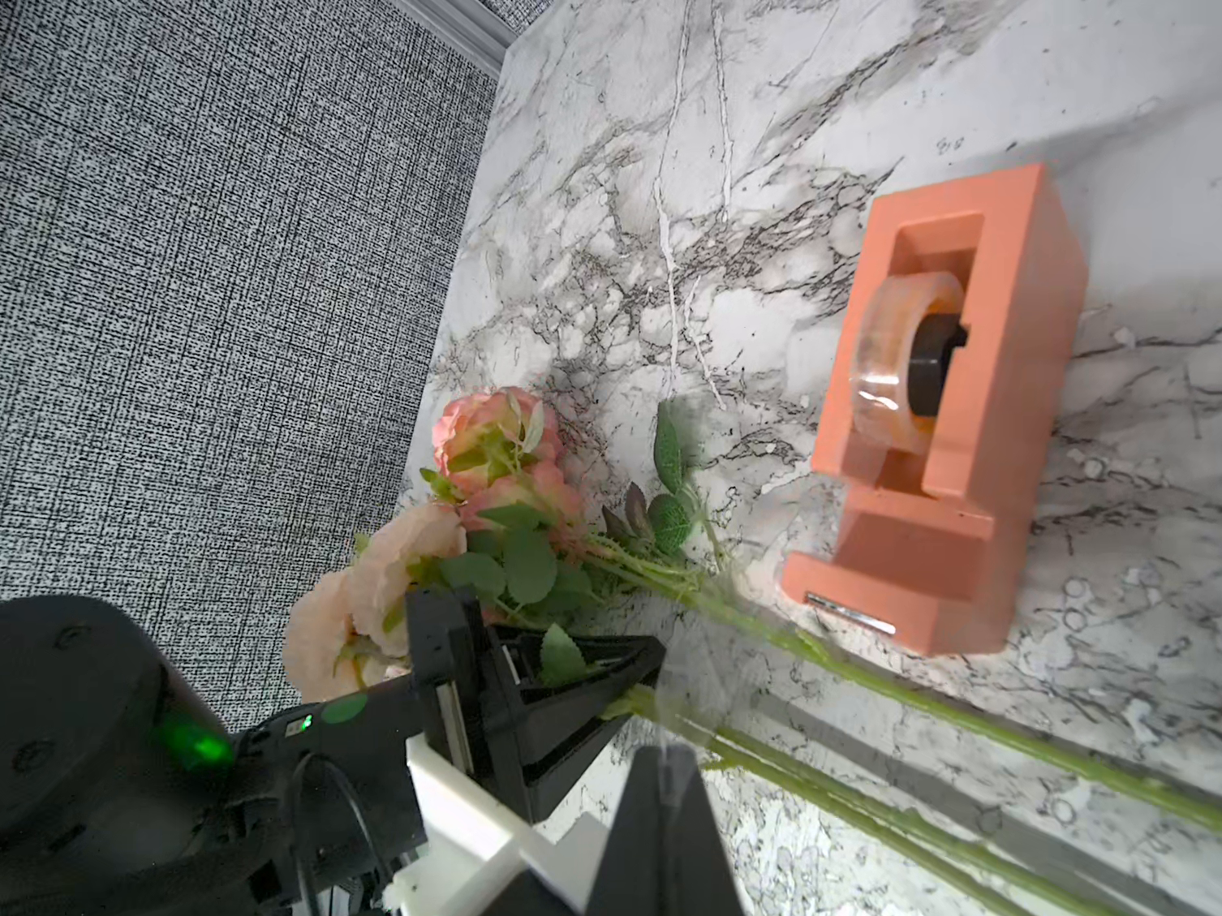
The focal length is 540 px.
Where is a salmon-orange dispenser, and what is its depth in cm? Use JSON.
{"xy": [925, 522], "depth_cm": 15.8}
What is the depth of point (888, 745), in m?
0.18
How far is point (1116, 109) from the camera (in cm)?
17.5
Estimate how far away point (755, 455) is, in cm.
25.3
